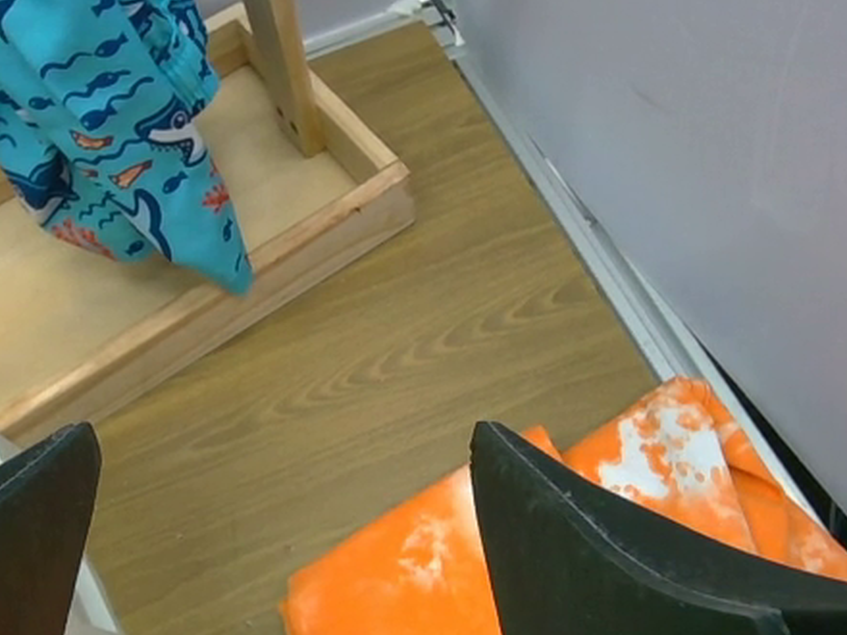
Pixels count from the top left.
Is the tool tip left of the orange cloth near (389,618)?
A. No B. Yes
B.
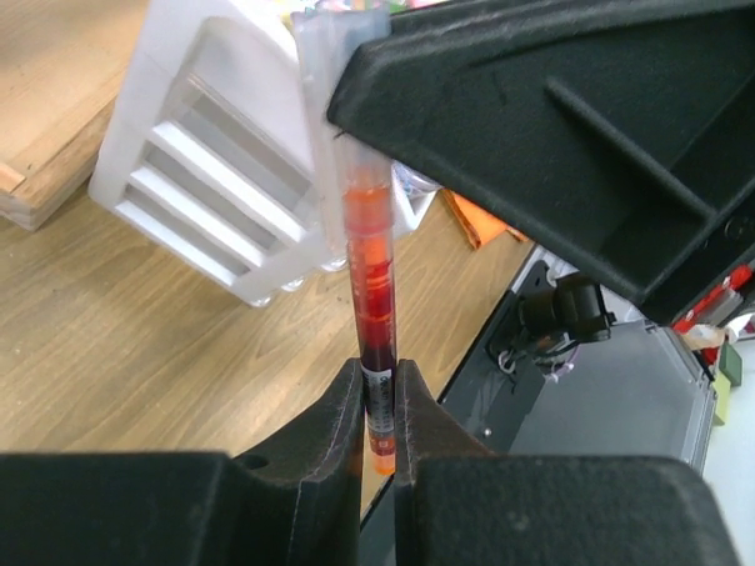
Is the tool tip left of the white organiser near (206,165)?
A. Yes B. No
B.
